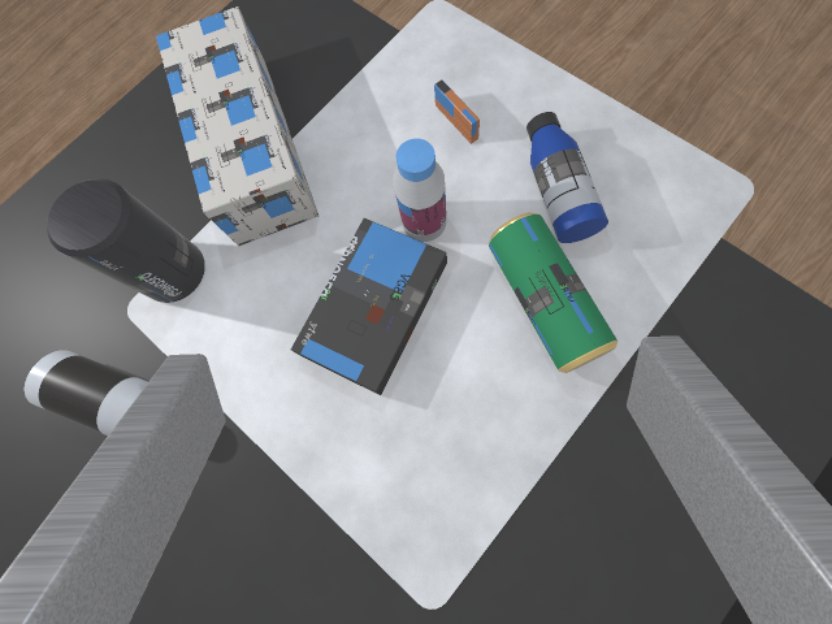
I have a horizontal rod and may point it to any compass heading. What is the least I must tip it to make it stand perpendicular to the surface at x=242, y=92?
90°.

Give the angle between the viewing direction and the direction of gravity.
17°.

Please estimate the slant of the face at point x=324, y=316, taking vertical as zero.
90°.

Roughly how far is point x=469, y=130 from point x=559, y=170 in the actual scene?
103 millimetres.

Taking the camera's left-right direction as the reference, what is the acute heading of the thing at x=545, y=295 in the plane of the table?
65°.

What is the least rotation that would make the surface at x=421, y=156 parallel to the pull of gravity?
90°.

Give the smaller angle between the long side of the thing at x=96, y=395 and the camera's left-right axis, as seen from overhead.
20°.

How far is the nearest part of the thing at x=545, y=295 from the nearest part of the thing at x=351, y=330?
38 millimetres.

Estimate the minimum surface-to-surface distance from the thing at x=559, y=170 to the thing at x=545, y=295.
7 millimetres.

